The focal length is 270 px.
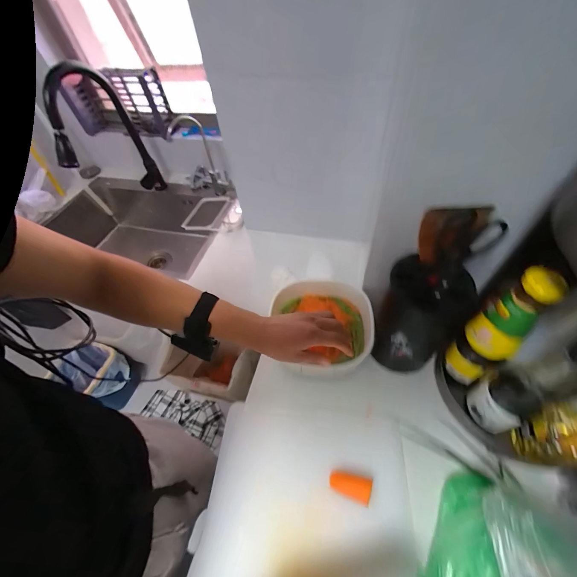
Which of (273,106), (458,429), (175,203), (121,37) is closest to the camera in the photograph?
(458,429)

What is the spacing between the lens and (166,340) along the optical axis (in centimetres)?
136.2

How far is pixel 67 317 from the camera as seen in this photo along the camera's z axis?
0.987 metres

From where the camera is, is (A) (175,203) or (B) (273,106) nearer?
(B) (273,106)

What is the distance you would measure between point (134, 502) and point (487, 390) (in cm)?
49.8

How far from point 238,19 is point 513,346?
58.5cm

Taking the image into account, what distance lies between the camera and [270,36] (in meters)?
0.347

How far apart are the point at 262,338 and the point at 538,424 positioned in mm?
397

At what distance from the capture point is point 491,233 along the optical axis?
0.339 m

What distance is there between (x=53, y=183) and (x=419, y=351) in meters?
1.407

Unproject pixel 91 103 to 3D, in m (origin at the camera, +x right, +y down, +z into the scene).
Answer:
(-0.760, -0.713, 1.047)

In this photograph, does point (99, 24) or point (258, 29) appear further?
point (99, 24)

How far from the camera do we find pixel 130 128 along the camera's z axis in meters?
0.895

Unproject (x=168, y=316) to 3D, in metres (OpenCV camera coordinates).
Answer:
(-0.165, 0.039, 0.373)

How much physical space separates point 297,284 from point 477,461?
1.448 ft

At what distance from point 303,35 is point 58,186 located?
1.234 m

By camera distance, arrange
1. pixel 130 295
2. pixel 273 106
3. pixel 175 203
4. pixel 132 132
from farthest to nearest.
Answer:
pixel 175 203, pixel 132 132, pixel 273 106, pixel 130 295

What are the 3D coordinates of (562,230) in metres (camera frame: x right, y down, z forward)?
(0.269, -0.057, 0.266)

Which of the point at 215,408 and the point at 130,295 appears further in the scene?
the point at 215,408

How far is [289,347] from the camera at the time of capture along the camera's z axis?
40.3 cm

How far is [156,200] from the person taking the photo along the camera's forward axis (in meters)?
1.091

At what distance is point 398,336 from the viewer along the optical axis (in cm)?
45.5

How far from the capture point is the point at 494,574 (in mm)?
366
